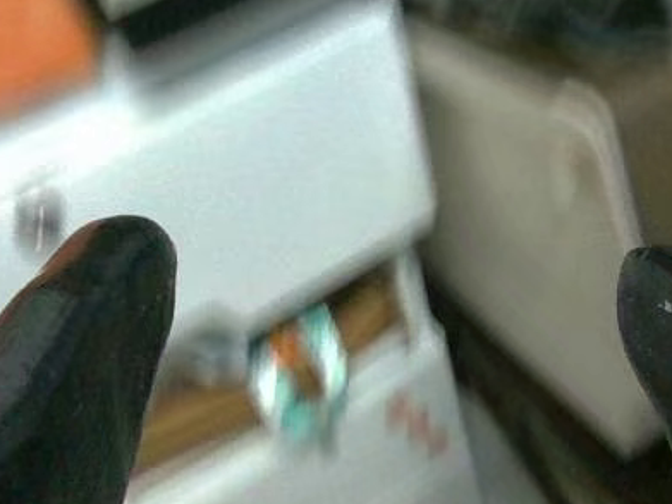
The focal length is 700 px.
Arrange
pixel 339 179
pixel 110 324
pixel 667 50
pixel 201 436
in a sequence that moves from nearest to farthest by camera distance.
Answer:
pixel 110 324 → pixel 667 50 → pixel 339 179 → pixel 201 436

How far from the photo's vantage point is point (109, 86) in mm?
336

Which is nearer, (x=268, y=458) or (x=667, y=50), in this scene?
(x=667, y=50)

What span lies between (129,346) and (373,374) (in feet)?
1.505

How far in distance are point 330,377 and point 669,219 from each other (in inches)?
10.65

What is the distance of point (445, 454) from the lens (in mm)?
638

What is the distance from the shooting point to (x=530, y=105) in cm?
29.8

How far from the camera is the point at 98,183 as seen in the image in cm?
33.8

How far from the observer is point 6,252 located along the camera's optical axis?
1.099 ft

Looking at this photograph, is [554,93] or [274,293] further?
[274,293]

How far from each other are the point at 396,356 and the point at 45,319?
0.477 metres

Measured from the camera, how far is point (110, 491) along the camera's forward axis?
79 millimetres

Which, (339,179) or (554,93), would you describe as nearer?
(554,93)

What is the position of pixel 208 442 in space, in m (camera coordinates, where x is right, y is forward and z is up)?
(-0.089, 0.492, -0.133)

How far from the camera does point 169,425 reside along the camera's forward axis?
0.474m

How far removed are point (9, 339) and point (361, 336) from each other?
0.444 meters

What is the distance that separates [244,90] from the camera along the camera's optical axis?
349mm

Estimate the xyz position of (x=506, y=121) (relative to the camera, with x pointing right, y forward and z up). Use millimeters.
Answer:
(80, 324, 62)

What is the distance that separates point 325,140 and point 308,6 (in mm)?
73

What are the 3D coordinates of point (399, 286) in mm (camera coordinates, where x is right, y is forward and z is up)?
(46, 513, -25)

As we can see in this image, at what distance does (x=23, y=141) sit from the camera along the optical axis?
332mm

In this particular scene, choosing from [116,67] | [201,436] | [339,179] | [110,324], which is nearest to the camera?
[110,324]

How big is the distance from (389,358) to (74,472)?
18.57 inches
